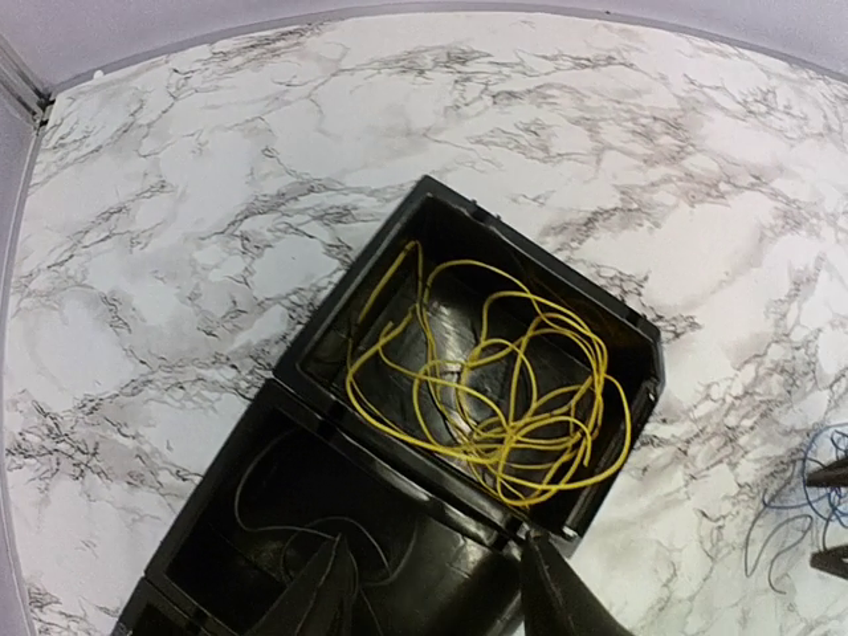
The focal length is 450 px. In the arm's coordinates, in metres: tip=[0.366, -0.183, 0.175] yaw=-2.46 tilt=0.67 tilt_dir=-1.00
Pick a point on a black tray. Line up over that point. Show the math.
Black tray: pixel (448, 224)
Where the gripper would land: (419, 503)
Error right in the image: about 0.016 m
Error up in the image: about 0.129 m
Image right, in the arm's axes = (cos(yaw), sin(yaw)) = (cos(-2.46), sin(-2.46)) = (-0.777, -0.630)
Image up, in the arm's axes = (-sin(yaw), cos(yaw)) = (0.630, -0.777)
Move = error right * image right + error up * image up = 0.016 * (-0.777, -0.630) + 0.129 * (0.630, -0.777) = (0.069, -0.110) m
Goal = tip + move = (0.366, -0.183) + (0.069, -0.110) = (0.435, -0.293) m
Distance to move = sqrt(0.069^2 + (-0.110)^2) = 0.130 m
Already lined up (within 0.02 m)? 0.130 >= 0.02, so no
